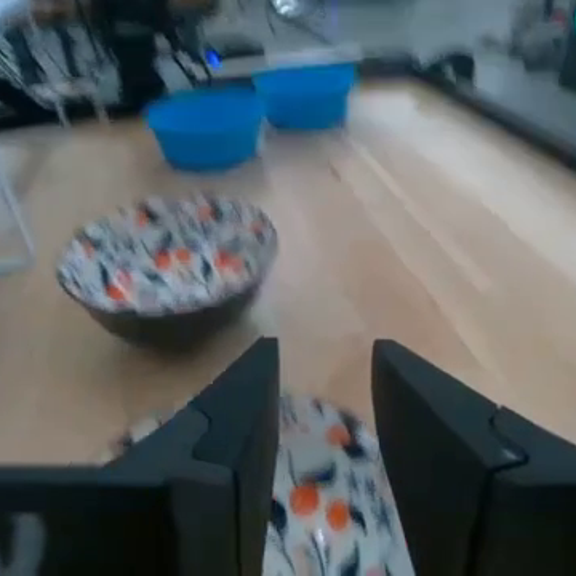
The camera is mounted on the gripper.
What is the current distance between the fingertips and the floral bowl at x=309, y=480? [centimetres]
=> 9.4cm
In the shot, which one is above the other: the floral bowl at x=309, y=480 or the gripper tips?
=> the gripper tips
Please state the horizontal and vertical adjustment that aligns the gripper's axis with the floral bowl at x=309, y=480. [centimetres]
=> right: 0.1cm, down: 7.6cm
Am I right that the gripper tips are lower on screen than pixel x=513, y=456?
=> no
